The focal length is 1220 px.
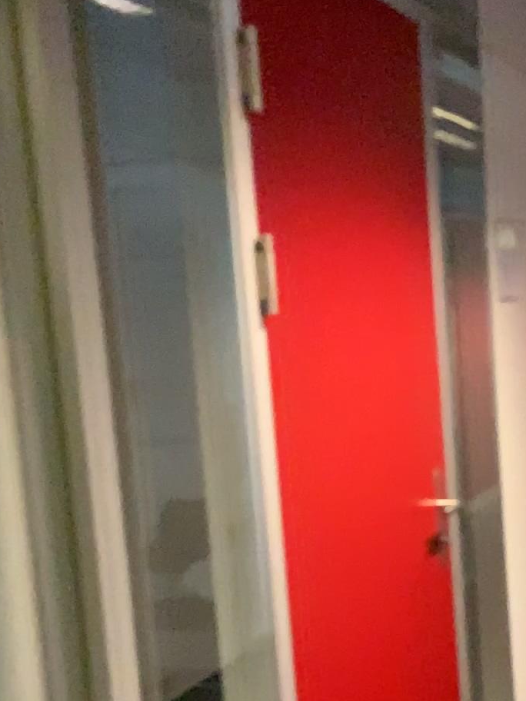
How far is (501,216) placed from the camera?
332 centimetres

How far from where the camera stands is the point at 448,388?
307 centimetres

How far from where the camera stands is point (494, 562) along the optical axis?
3.20 metres

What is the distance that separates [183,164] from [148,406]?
37cm

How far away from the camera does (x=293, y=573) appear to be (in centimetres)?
192

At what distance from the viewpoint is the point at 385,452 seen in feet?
7.86

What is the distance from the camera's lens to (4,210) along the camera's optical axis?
3.99ft

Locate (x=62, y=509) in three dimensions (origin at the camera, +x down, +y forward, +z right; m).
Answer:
(0.16, 1.21, -0.20)

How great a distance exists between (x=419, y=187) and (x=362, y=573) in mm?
915

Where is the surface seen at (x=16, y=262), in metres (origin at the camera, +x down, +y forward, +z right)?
(-0.08, 1.21, -0.24)

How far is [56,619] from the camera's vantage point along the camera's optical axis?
1235 millimetres

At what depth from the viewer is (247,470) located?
1.85m

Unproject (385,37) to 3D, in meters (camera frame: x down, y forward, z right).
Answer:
(-0.62, 2.51, 0.25)

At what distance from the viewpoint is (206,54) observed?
183cm
